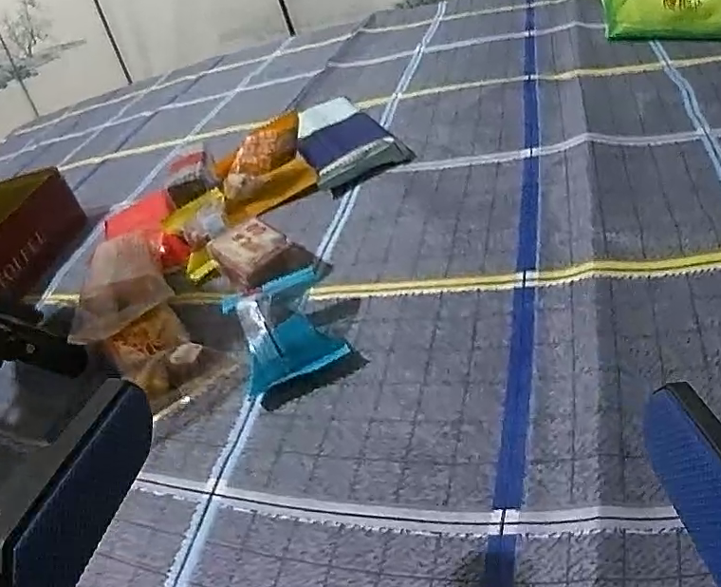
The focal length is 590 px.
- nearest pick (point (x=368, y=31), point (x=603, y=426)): Point (x=603, y=426)
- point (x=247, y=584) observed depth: 171 millimeters
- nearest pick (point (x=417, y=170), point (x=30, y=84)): Point (x=417, y=170)
